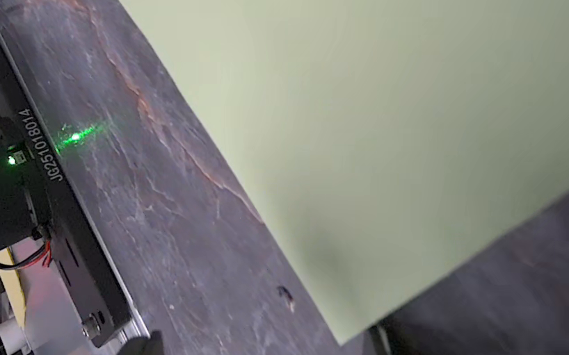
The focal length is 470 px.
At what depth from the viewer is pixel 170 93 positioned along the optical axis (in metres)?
0.130

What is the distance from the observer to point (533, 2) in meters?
0.056

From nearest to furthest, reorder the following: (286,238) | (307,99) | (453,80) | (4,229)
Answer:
(453,80)
(307,99)
(286,238)
(4,229)

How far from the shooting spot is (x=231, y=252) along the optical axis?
137 mm

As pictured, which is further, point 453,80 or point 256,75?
point 256,75

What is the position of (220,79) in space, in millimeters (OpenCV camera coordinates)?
(-15, -22, 106)

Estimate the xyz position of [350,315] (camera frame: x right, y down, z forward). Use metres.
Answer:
(0.014, 0.027, 0.106)

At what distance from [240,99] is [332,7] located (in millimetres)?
36

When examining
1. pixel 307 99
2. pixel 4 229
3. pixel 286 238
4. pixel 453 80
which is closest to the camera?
pixel 453 80

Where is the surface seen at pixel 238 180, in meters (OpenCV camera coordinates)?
(-0.012, 0.000, 0.119)

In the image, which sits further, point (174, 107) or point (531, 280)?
point (174, 107)

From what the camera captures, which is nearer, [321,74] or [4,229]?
[321,74]

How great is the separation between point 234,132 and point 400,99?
0.157 feet

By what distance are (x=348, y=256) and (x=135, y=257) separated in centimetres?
13.0

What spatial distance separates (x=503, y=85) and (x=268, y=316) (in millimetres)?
93

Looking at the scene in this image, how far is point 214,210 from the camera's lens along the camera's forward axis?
0.136 meters

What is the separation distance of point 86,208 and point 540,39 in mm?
221

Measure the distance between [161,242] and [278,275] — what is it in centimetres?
6.8

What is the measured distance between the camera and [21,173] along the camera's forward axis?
0.239m

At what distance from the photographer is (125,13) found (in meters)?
0.131

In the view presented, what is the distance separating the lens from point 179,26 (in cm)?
11.0

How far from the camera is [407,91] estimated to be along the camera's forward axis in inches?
2.85

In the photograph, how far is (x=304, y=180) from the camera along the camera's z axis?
0.324ft
